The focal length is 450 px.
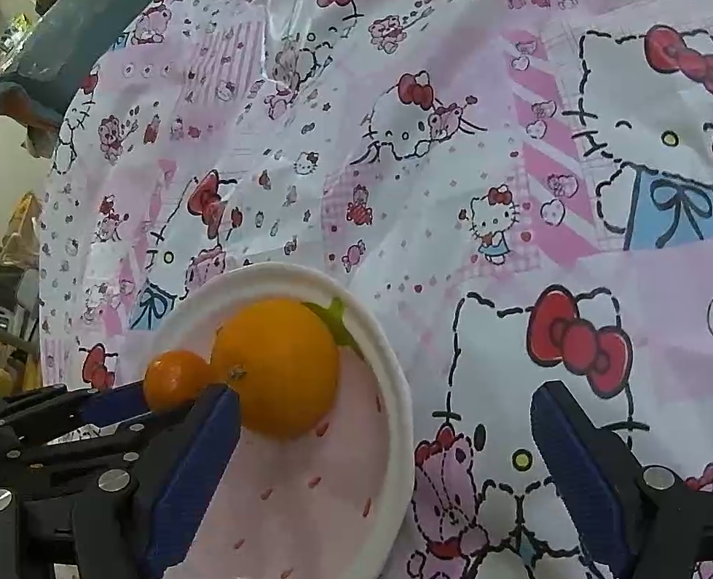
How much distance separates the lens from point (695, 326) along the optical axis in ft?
0.423

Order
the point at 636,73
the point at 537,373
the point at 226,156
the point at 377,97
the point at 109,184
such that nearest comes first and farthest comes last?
the point at 537,373 → the point at 636,73 → the point at 377,97 → the point at 226,156 → the point at 109,184

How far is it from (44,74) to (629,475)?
22.70 inches

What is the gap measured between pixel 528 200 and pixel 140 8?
621mm

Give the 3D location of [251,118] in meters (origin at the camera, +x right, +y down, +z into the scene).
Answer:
(-0.088, -0.140, 0.347)

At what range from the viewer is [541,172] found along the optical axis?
19.0 centimetres

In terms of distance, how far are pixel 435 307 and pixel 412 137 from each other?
0.104 meters

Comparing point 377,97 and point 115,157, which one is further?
point 115,157

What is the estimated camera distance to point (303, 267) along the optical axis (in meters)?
0.229

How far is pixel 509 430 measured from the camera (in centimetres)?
15.1

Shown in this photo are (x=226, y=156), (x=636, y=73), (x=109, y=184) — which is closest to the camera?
(x=636, y=73)

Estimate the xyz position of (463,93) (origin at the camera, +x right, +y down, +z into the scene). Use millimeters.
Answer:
(60, -112, 235)

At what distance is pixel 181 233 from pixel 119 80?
24.1cm

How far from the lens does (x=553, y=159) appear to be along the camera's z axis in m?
0.190

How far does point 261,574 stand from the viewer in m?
0.193

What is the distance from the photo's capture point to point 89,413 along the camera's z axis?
20.6 cm

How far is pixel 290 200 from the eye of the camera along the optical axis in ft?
0.857

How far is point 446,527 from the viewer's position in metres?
0.160

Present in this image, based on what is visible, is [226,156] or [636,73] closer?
[636,73]

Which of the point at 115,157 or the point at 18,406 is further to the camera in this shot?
the point at 115,157

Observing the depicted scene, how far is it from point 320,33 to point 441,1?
10.7 cm

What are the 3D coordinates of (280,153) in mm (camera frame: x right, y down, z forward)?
(-50, -87, 279)

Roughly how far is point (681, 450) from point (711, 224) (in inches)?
3.50
